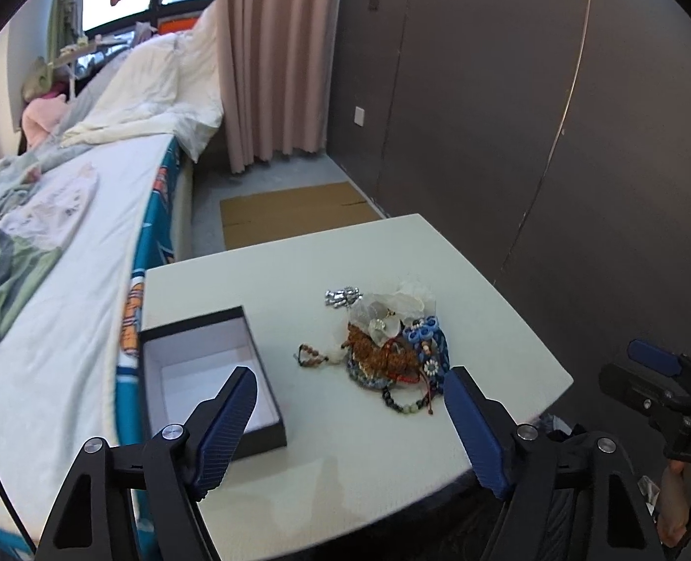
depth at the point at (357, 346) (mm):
280
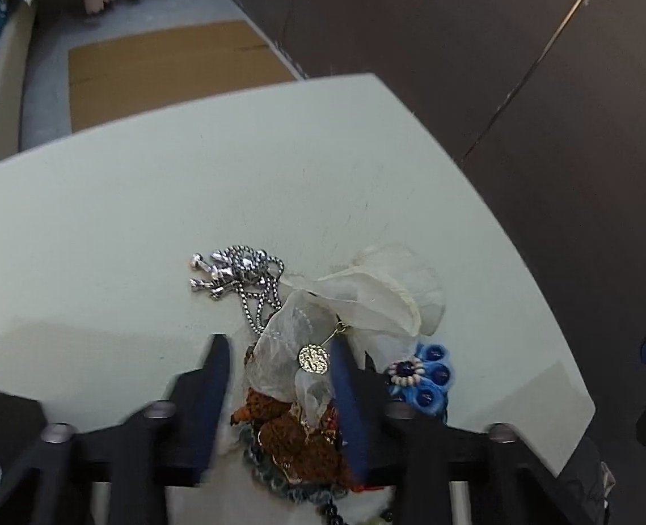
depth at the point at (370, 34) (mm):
706
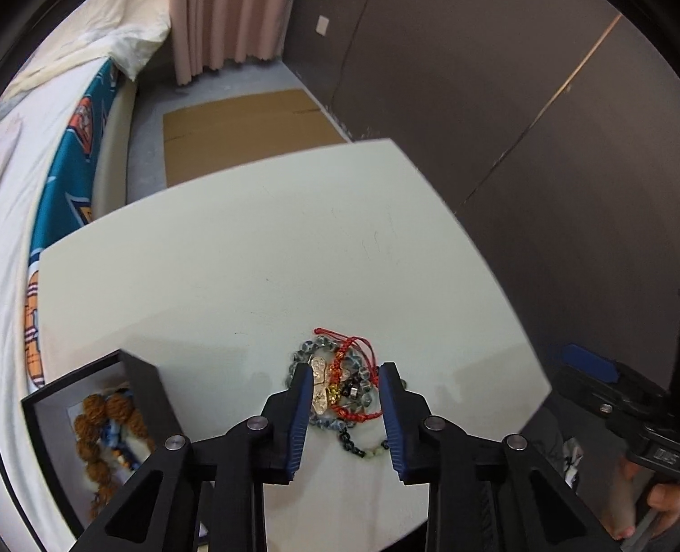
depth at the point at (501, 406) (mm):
204
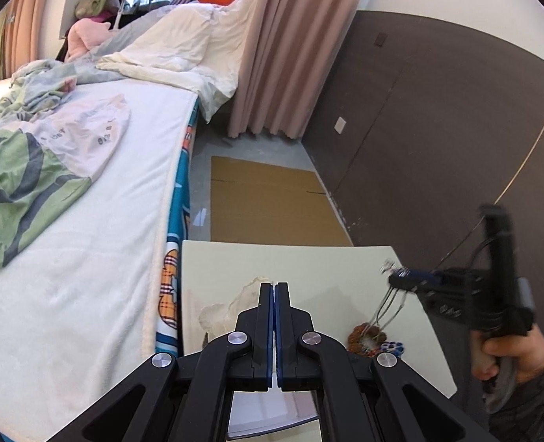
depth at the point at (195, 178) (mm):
1186
